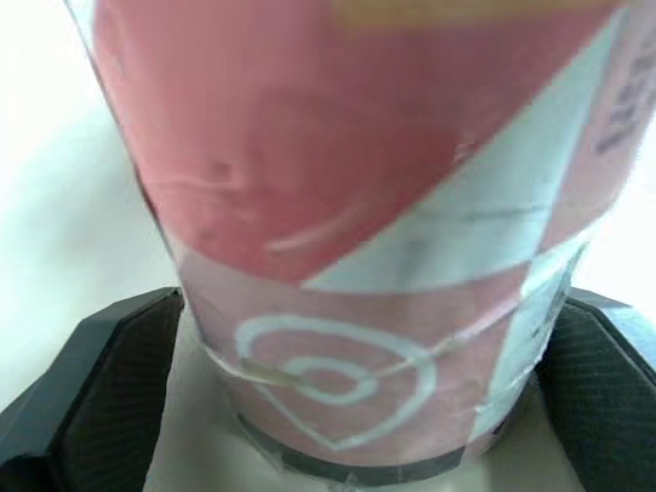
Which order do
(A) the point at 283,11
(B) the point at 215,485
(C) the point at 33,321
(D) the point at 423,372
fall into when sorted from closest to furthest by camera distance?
(A) the point at 283,11, (D) the point at 423,372, (B) the point at 215,485, (C) the point at 33,321

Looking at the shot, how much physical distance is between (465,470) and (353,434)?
0.082 ft

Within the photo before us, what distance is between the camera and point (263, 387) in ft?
0.208

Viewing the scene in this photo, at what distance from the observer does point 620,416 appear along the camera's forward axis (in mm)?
65

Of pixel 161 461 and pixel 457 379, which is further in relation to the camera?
pixel 161 461

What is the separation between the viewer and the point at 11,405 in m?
0.061

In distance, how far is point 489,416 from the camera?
72 millimetres

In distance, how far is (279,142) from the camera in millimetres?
37

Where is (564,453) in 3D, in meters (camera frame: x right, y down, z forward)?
(0.040, 0.036, 0.080)

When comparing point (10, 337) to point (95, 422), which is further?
point (10, 337)

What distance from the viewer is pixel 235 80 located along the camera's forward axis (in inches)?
1.35

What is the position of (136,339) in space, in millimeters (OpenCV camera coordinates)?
(-31, 15, 74)

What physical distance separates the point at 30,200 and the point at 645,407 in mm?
158

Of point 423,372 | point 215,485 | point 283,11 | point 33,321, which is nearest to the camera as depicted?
point 283,11

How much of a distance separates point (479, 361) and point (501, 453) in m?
0.031

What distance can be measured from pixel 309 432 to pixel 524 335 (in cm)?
3.3

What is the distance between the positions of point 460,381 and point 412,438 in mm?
13

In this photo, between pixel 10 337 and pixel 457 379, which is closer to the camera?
pixel 457 379

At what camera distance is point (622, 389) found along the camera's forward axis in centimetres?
6.5

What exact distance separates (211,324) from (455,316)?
0.030 m

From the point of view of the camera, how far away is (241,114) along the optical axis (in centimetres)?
3.6

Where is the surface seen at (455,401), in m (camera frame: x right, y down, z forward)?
(0.017, 0.021, 0.065)

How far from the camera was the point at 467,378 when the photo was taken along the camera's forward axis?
0.062m
